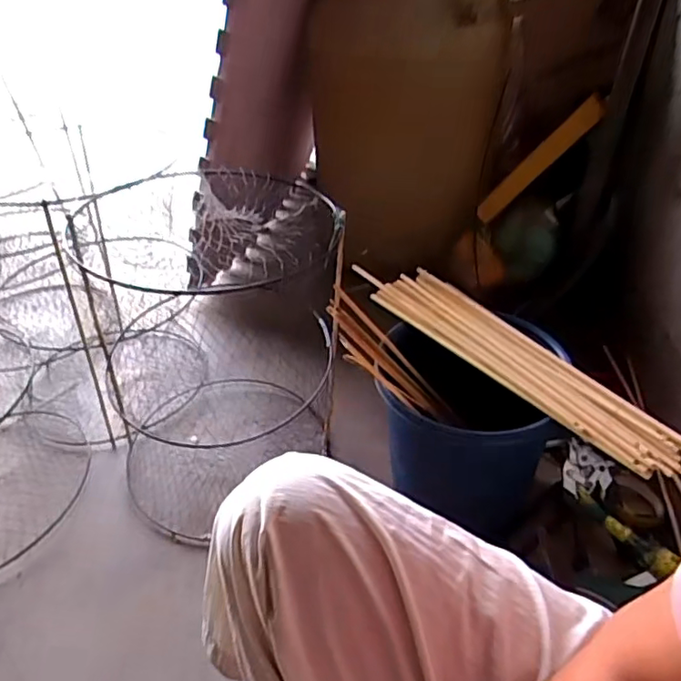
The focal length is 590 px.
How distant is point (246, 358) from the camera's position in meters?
1.103

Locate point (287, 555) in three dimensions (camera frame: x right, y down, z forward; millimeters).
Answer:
(-34, 136, 373)

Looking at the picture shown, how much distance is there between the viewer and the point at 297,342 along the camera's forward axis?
1125 mm

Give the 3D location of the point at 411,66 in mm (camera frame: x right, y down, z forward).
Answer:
(143, -548, 1182)

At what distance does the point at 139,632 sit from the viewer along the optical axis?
782mm

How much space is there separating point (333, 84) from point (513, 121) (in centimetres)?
43.3

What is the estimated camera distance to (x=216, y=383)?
1.098m

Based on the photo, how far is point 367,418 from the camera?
1.032m

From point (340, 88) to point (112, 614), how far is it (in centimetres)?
120.9

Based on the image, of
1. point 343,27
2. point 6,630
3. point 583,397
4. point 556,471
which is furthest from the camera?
point 343,27

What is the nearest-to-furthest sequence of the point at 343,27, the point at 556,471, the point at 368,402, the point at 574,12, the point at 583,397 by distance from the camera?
the point at 583,397 < the point at 556,471 < the point at 368,402 < the point at 574,12 < the point at 343,27

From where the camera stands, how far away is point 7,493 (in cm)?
90.4

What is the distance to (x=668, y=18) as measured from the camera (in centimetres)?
103.8

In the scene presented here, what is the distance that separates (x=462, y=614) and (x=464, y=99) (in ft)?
4.029

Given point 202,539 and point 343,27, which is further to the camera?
point 343,27

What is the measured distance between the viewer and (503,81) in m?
1.332

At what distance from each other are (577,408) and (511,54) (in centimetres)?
89.1

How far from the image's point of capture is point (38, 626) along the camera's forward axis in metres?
0.782

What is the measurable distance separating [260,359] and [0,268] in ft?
2.105

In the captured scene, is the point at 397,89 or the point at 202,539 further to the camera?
the point at 397,89

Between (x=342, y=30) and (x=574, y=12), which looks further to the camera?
(x=342, y=30)

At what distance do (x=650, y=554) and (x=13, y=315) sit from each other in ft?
4.172

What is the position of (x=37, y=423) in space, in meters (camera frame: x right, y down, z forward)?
(-0.533, 0.147, 1.042)
